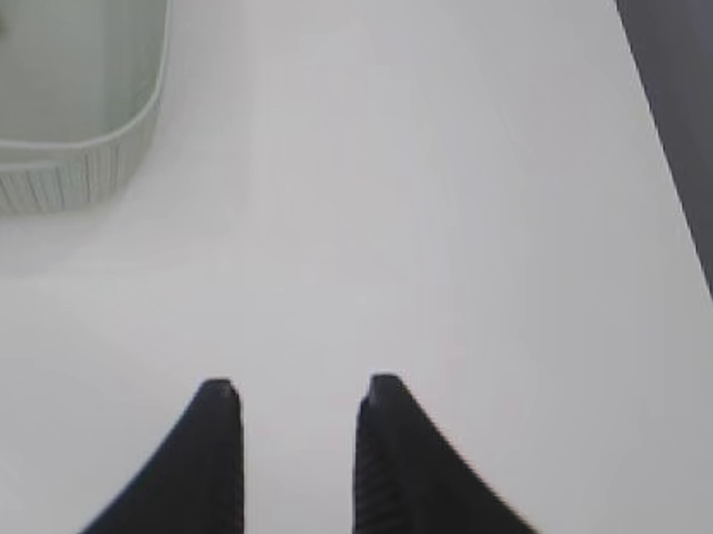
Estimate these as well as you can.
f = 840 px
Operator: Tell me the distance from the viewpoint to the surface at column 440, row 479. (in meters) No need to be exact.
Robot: 0.09 meters
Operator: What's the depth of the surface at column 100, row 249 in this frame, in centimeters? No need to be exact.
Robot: 38 centimeters
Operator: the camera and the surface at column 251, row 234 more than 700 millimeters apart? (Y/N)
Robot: N
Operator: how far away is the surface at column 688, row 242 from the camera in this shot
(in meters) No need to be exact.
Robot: 0.46 meters
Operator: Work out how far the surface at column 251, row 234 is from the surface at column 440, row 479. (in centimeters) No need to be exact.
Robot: 32 centimeters
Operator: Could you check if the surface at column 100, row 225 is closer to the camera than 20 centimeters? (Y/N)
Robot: N
